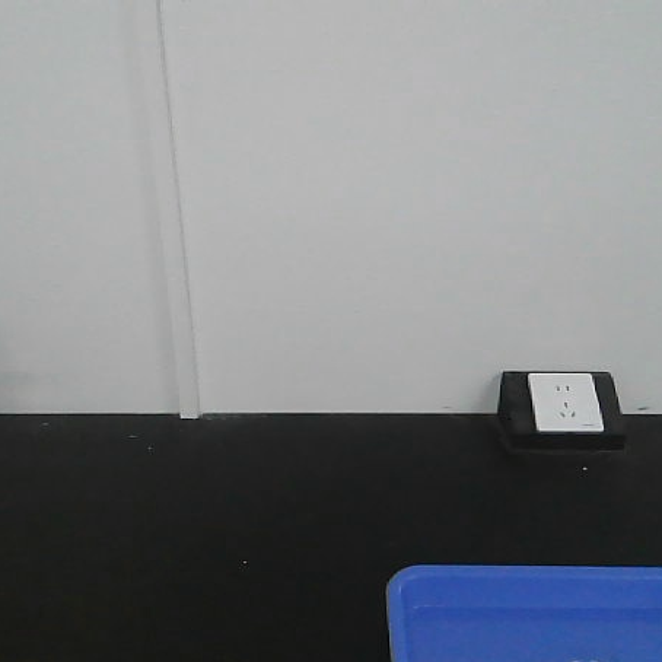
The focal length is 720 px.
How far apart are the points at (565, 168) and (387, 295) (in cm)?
27.1
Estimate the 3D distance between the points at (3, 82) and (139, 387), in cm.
41.6
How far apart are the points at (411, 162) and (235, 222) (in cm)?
23.2
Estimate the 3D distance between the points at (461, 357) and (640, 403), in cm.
27.4
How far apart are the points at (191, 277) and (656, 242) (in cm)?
60.2
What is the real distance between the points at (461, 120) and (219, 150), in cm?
29.3
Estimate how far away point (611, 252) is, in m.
0.93
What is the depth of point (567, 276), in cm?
93.7
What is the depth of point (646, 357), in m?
0.99
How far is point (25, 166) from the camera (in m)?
0.88
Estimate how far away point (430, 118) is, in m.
0.85
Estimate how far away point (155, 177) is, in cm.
87.5
